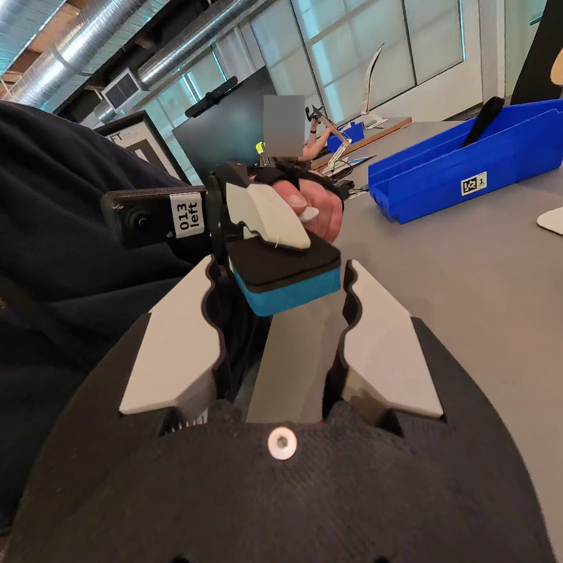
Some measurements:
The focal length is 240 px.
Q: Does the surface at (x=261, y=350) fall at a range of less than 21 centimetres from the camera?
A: nope
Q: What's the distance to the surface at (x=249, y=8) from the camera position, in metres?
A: 3.420 metres
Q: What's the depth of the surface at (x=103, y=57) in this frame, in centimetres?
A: 288.6 centimetres
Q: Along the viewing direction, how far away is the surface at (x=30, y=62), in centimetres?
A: 309.9 centimetres
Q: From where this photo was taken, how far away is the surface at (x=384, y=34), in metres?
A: 3.814 metres
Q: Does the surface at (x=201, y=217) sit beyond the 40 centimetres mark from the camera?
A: nope
